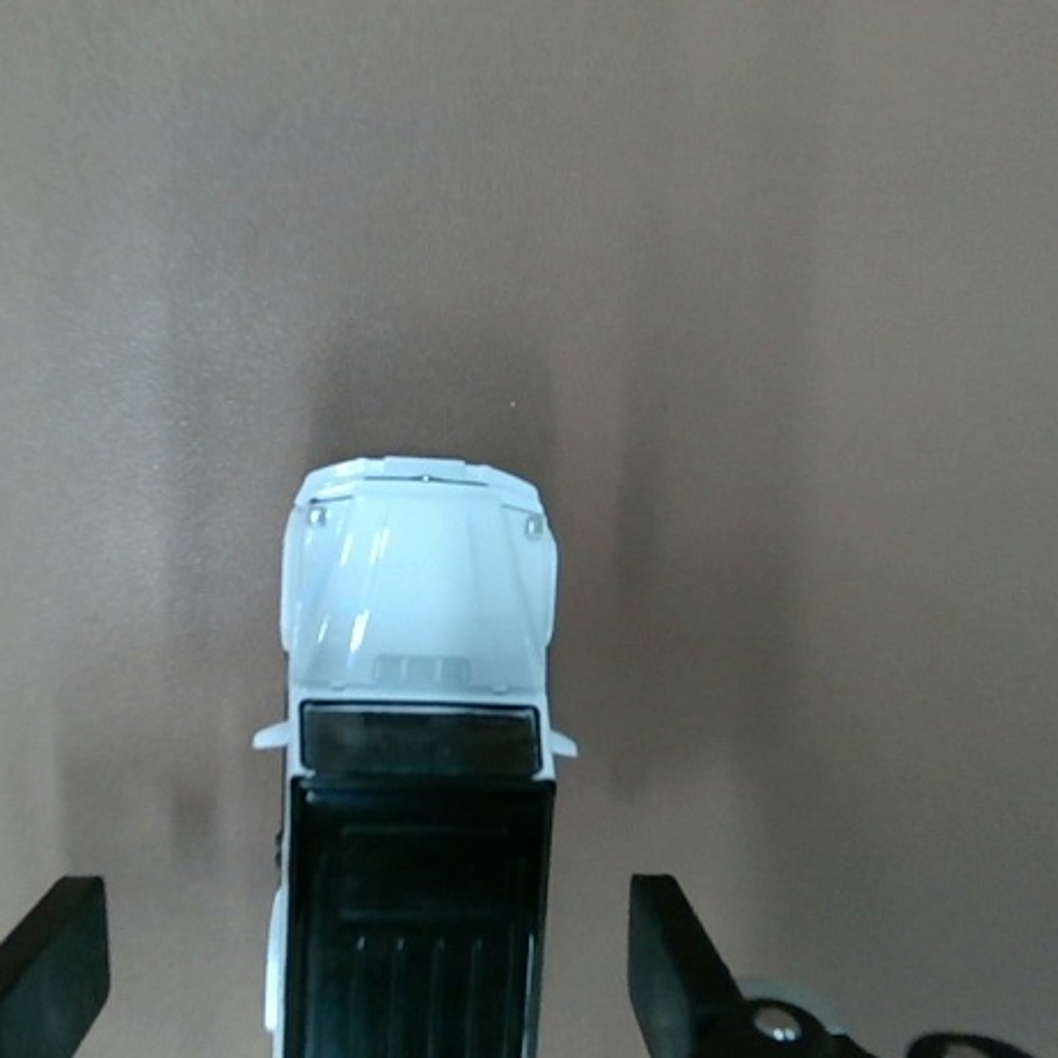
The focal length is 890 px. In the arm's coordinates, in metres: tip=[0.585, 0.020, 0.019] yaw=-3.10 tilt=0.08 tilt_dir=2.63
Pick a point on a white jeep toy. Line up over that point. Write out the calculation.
White jeep toy: at (422, 621)
Where the gripper would land: (370, 895)
Offset right in the image ~ 0.009 m
Offset up in the image ~ 0.054 m
Image right, in the arm's axes = (cos(yaw), sin(yaw)) = (cos(-3.10), sin(-3.10)) = (-0.999, -0.042)
Image up, in the arm's axes = (-sin(yaw), cos(yaw)) = (0.042, -0.999)
Move = offset right * image right + offset up * image up = 0.009 * (-0.999, -0.042) + 0.054 * (0.042, -0.999) = (-0.007, -0.054) m
Goal = tip + move = (0.585, 0.020) + (-0.007, -0.054) = (0.578, -0.034) m
Distance to move = sqrt((-0.007)**2 + (-0.054)**2) = 0.054 m
Lined up to begin with (within 0.02 m)? 0.054 >= 0.02, so no
